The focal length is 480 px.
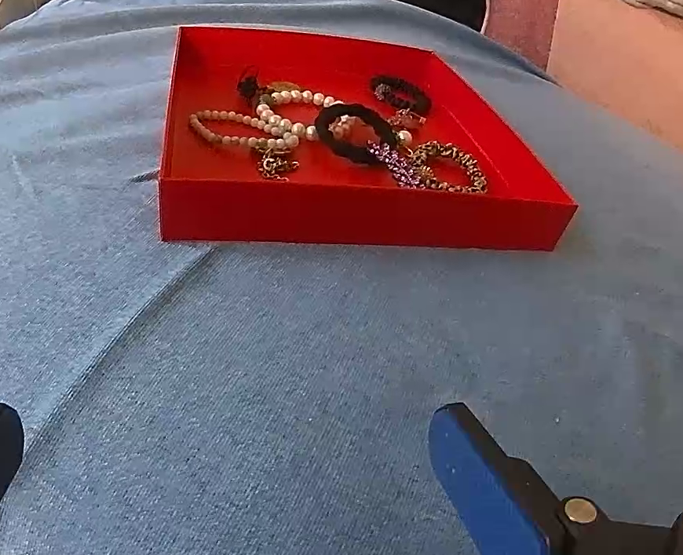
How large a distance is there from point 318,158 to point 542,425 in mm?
200

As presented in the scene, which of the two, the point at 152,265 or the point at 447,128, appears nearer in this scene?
the point at 152,265

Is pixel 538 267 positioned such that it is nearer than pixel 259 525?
No

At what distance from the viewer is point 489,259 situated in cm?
26.2

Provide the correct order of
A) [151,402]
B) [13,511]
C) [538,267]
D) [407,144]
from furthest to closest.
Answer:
1. [407,144]
2. [538,267]
3. [151,402]
4. [13,511]

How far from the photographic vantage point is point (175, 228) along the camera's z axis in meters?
0.213

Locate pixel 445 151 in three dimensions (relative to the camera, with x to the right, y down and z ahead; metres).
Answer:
(0.075, -0.086, 0.323)

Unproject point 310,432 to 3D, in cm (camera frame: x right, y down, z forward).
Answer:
(-1.0, 5.5, 16.7)

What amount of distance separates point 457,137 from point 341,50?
0.132 meters

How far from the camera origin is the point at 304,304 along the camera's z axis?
208 mm

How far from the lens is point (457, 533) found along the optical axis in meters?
0.149

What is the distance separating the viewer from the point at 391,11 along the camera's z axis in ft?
1.801

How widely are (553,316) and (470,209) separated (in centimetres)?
7.2

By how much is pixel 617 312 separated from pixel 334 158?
0.200 meters

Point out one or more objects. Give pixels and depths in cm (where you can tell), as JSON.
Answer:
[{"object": "black hair tie", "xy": [353, 133]}, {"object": "pearl necklace", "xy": [255, 128]}, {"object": "blue cloth", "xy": [271, 418], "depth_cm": 16.7}, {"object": "red tray", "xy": [357, 218], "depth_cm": 23.3}]

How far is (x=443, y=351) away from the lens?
0.207m

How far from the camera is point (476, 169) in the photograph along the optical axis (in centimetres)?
31.2

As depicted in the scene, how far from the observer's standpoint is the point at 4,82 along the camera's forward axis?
0.991 ft
